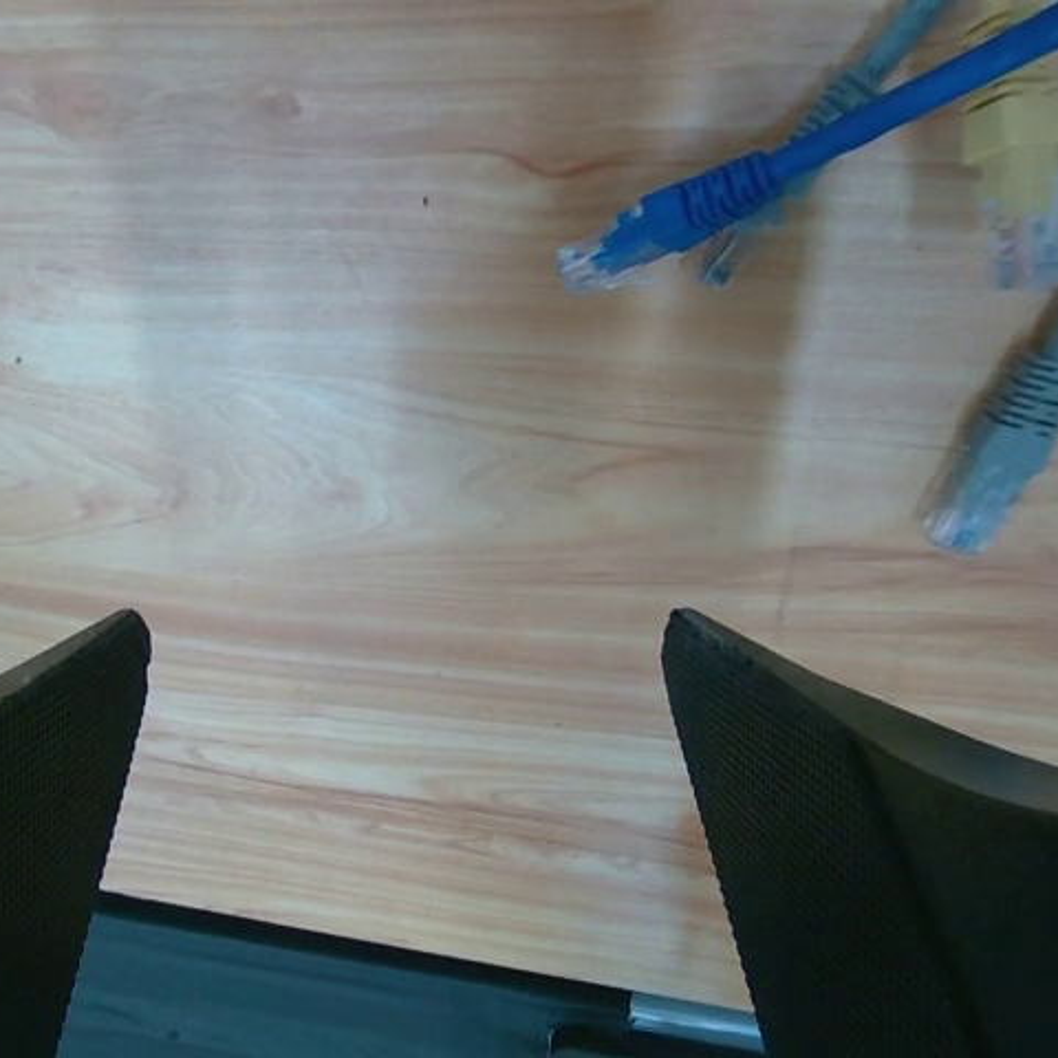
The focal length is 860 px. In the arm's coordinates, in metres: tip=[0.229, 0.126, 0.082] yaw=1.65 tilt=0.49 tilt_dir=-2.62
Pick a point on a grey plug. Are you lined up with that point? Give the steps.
Grey plug: pixel (975, 497)
Going straight down, the gripper lands at: (474, 494)
Offset right in the picture ~ 0.107 m
Offset up in the picture ~ 0.012 m
Picture right, in the arm's axes = (cos(yaw), sin(yaw)) = (cos(1.65), sin(1.65)) = (-0.079, 0.997)
Picture up, in the arm's axes = (-sin(yaw), cos(yaw)) = (-0.997, -0.079)
Move = offset right * picture right + offset up * picture up = 0.107 * (-0.079, 0.997) + 0.012 * (-0.997, -0.079) = (-0.020, 0.106) m
Target = tip + move = (0.229, 0.126) + (-0.020, 0.106) = (0.209, 0.232) m
Length of the move = sqrt((-0.020)**2 + 0.106**2) = 0.108 m
Lined up (within 0.02 m)? 0.108 >= 0.02, so no
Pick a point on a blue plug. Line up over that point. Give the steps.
Blue plug: pixel (611, 252)
Going straight down, the gripper lands at: (474, 494)
Offset right in the picture ~ 0.028 m
Offset up in the picture ~ 0.059 m
Picture right, in the arm's axes = (cos(yaw), sin(yaw)) = (cos(1.65), sin(1.65)) = (-0.079, 0.997)
Picture up, in the arm's axes = (-sin(yaw), cos(yaw)) = (-0.997, -0.079)
Move = offset right * picture right + offset up * picture up = 0.028 * (-0.079, 0.997) + 0.059 * (-0.997, -0.079) = (-0.061, 0.023) m
Target = tip + move = (0.229, 0.126) + (-0.061, 0.023) = (0.168, 0.149) m
Length of the move = sqrt((-0.061)**2 + 0.023**2) = 0.065 m
Already lined up (within 0.02 m)? 0.065 >= 0.02, so no
